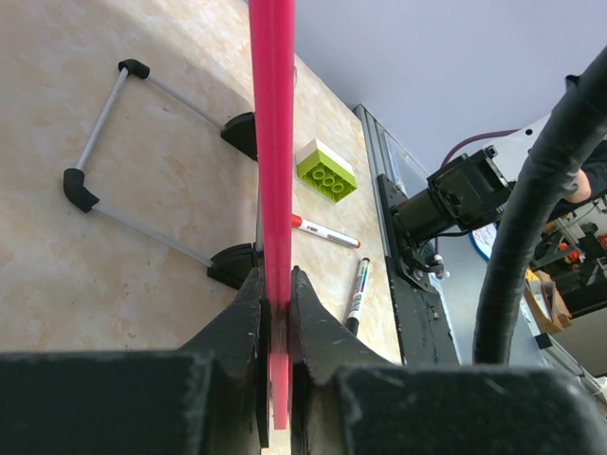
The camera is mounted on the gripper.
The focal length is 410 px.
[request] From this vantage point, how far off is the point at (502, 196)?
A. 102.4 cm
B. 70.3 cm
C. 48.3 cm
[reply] C.
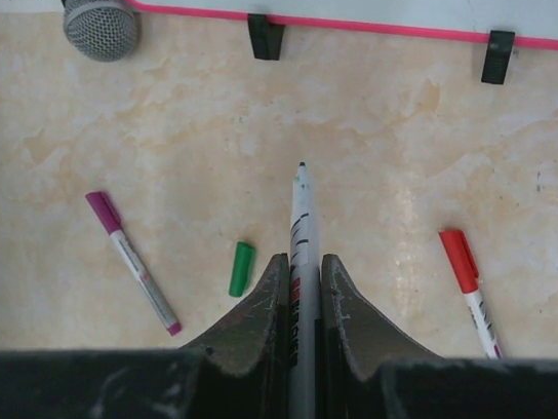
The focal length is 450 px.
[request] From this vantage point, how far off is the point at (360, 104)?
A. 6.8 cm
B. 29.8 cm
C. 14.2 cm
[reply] B.
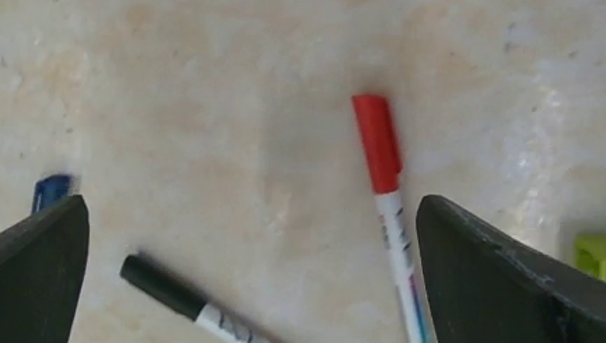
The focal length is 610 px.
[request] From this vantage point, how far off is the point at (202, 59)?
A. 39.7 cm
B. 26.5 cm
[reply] B.
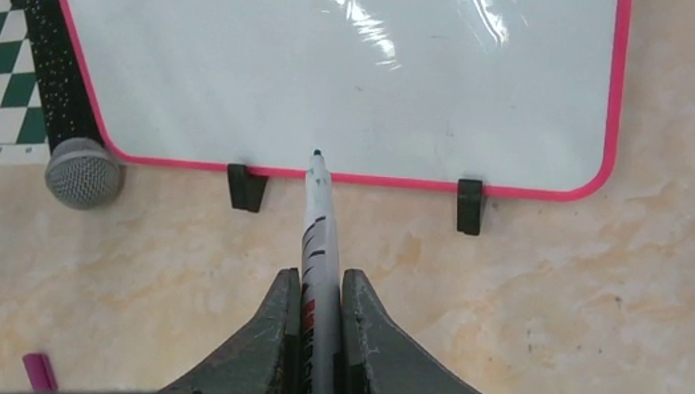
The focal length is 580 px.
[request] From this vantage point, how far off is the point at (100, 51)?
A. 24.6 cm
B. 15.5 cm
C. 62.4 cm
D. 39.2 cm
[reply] D.
